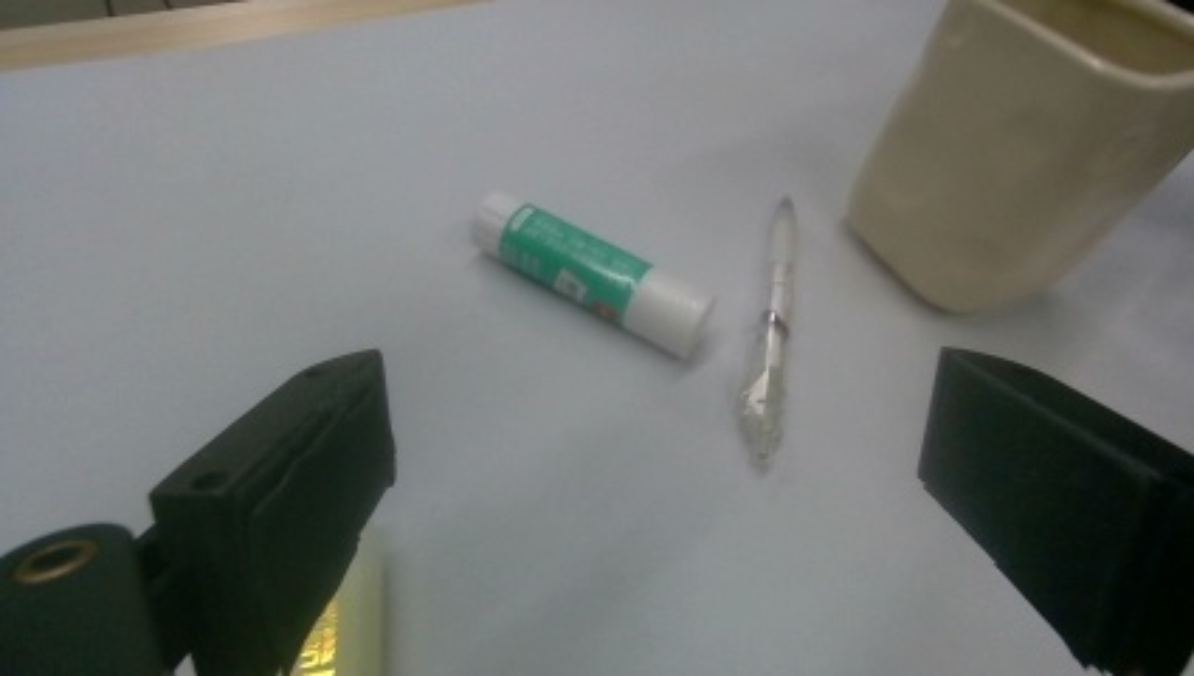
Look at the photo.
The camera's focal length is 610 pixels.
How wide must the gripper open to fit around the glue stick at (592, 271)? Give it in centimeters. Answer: It's about 2.5 centimeters across.
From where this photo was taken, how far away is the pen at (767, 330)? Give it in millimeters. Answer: The depth is 232 millimeters.
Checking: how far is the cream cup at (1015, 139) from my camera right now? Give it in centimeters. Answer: Approximately 20.4 centimeters.
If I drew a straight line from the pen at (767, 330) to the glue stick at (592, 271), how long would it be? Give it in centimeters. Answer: I'd say 7.0 centimeters.
